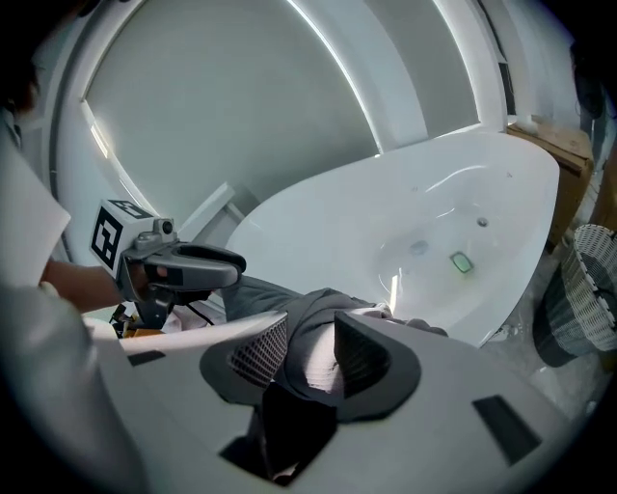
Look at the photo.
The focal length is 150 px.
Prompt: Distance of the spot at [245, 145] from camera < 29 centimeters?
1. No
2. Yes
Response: 1

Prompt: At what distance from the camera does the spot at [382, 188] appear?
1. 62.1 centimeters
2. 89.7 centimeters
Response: 1

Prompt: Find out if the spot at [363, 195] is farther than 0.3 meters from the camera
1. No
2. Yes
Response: 2

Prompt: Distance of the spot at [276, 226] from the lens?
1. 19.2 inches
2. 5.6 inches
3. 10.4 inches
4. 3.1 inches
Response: 1

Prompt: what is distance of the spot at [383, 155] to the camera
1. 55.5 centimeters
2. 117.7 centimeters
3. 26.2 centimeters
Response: 1

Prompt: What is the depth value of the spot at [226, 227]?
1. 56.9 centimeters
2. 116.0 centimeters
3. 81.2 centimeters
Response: 1

